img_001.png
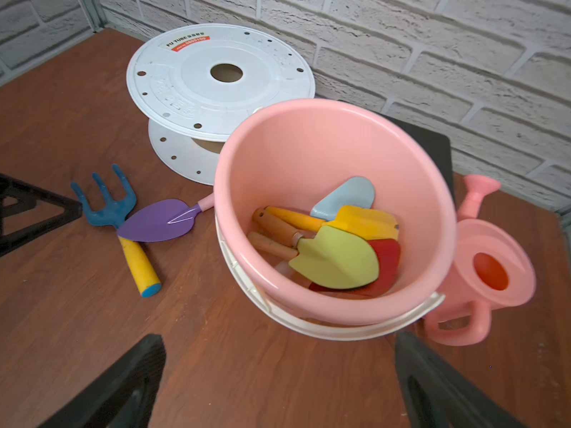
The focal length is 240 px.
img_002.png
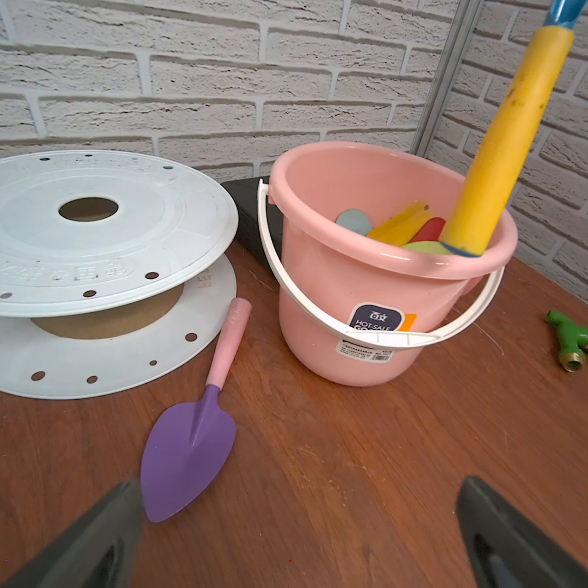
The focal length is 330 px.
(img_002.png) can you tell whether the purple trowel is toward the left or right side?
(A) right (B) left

B

